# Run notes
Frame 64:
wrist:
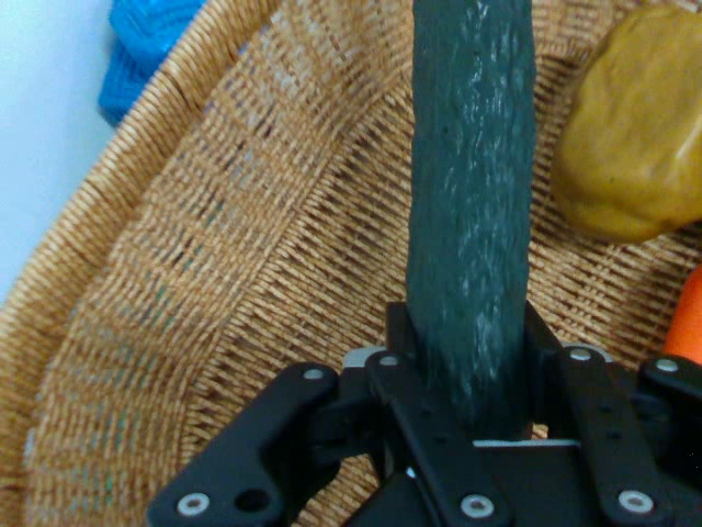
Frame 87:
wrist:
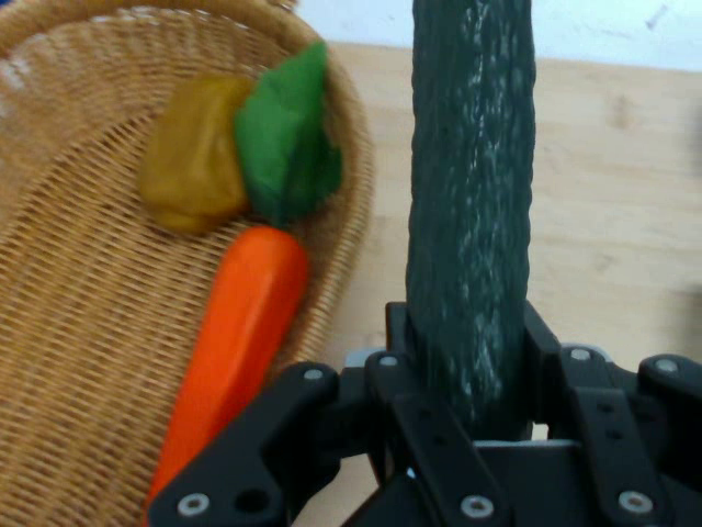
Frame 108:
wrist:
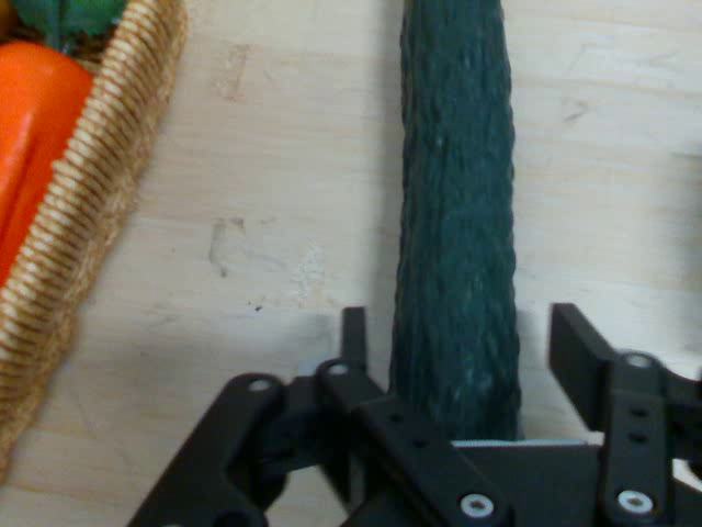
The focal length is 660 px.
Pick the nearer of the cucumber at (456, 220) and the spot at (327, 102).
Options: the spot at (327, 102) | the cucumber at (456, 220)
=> the cucumber at (456, 220)
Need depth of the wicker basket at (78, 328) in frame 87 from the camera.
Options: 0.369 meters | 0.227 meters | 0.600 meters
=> 0.369 meters
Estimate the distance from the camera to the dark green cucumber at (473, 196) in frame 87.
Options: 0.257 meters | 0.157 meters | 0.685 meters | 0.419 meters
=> 0.157 meters
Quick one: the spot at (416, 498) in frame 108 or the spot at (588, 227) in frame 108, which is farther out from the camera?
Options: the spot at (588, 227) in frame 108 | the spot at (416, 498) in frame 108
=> the spot at (588, 227) in frame 108
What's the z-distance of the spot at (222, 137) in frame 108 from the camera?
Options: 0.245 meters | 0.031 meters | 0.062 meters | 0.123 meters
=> 0.245 meters
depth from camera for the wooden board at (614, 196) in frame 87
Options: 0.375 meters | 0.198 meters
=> 0.375 meters
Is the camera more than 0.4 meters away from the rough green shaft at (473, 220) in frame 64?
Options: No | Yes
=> No
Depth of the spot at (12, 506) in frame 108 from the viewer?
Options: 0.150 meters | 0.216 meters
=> 0.216 meters
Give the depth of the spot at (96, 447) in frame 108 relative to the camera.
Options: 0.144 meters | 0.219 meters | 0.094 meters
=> 0.219 meters
